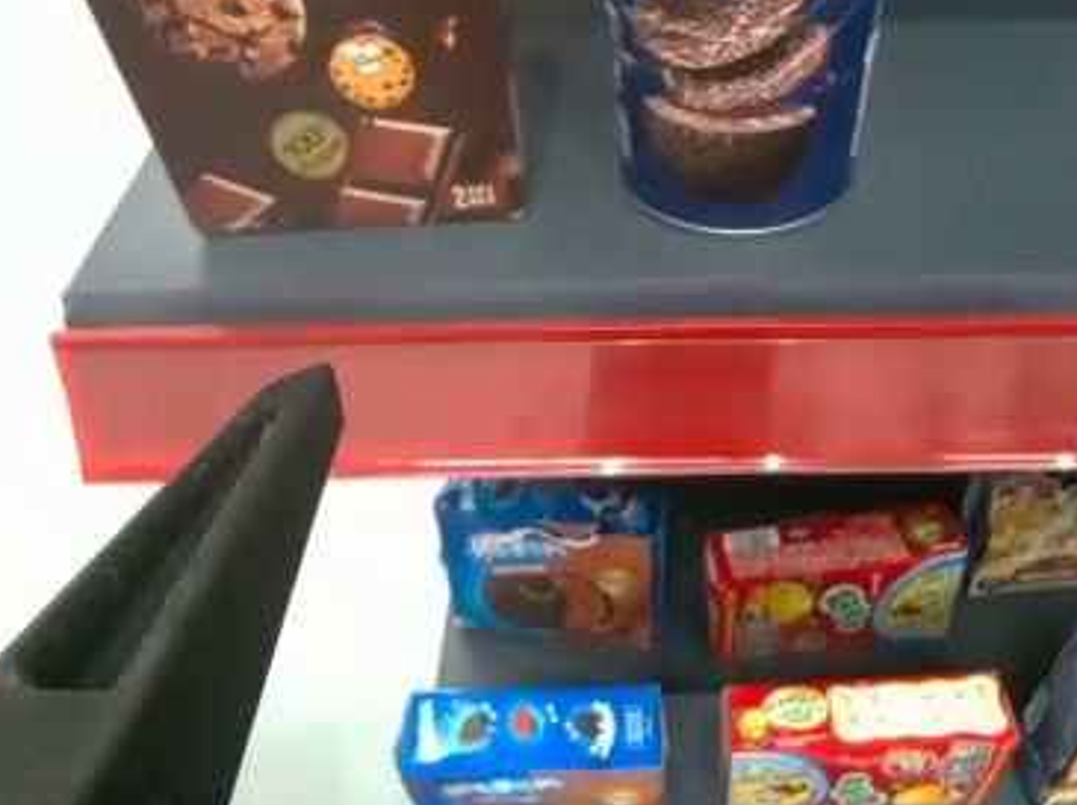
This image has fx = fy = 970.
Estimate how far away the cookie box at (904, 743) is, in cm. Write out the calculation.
Real size ≈ 14.5 cm
Edges: (728, 753), (1016, 738)
Size in pixels = √((1016 − 728)² + (753 − 738)²) = 288 px
Depth = focal length × real size ÷ size in pixels = 970 × 14.5 ÷ 288 = 48.8 cm
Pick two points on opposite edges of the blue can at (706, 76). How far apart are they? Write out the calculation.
Real size ≈ 5.9 cm
Edges: (615, 76), (868, 76)
Size in pixels = 868 − 615 = 253 px
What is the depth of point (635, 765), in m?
0.465
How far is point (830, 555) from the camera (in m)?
0.524
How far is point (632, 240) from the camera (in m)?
0.246
